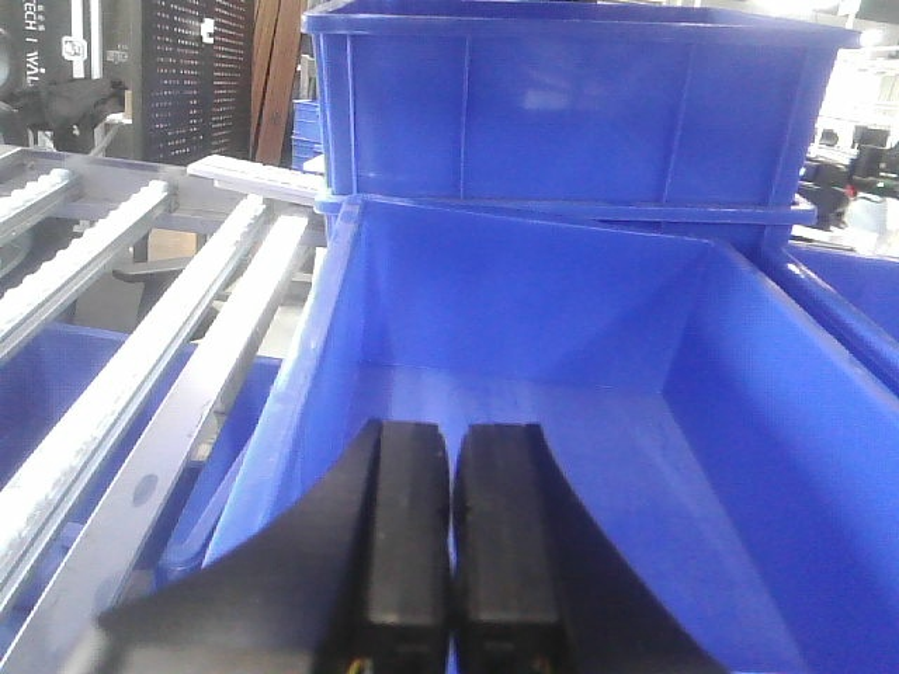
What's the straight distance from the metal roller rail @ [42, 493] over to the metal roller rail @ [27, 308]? ~11 in
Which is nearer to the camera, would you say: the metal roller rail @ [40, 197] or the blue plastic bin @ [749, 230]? The blue plastic bin is nearer the lens.
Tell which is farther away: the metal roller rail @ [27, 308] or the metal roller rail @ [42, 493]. The more distant is the metal roller rail @ [27, 308].
